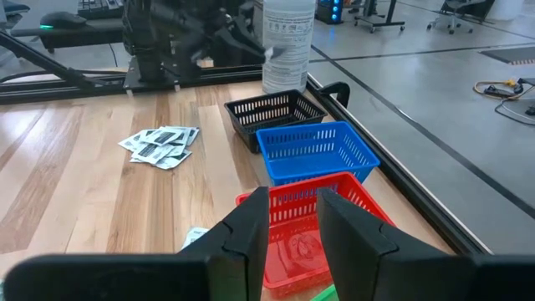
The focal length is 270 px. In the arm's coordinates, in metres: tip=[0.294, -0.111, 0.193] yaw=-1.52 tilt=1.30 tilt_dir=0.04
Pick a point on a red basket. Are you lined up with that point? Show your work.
Red basket: pixel (302, 262)
Spot straight below the gripper: below the picture
Gap right in the picture ≈ 0.037 m
Gap up in the picture ≈ 0.096 m
Picture right, in the arm's axes = (cos(yaw), sin(yaw)) = (cos(-1.52), sin(-1.52)) = (0.051, -0.999)
Picture up, in the arm's axes = (-sin(yaw), cos(yaw)) = (0.999, 0.051)
Move = gap right × picture right + gap up × picture up = 0.037 × (0.051, -0.999) + 0.096 × (0.999, 0.051) = (0.098, -0.032) m
New position = tip + move = (0.294, -0.111) + (0.098, -0.032) = (0.392, -0.143) m
Distance to move = √(0.098² + (-0.032)²) = 0.103 m
Lined up (within 0.02 m)? 0.103 ≥ 0.02, so no
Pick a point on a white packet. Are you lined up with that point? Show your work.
White packet: pixel (149, 153)
Spot straight below the gripper: below the picture
Gap right in the picture ≈ -0.202 m
Gap up in the picture ≈ 0.289 m
Picture right, in the arm's axes = (cos(yaw), sin(yaw)) = (cos(-1.52), sin(-1.52)) = (0.051, -0.999)
Picture up, in the arm's axes = (-sin(yaw), cos(yaw)) = (0.999, 0.051)
Move = gap right × picture right + gap up × picture up = -0.202 × (0.051, -0.999) + 0.289 × (0.999, 0.051) = (0.278, 0.217) m
New position = tip + move = (0.294, -0.111) + (0.278, 0.217) = (0.572, 0.106) m
Distance to move = √(0.278² + 0.217²) = 0.353 m
Lined up (within 0.02 m)? 0.353 ≥ 0.02, so no
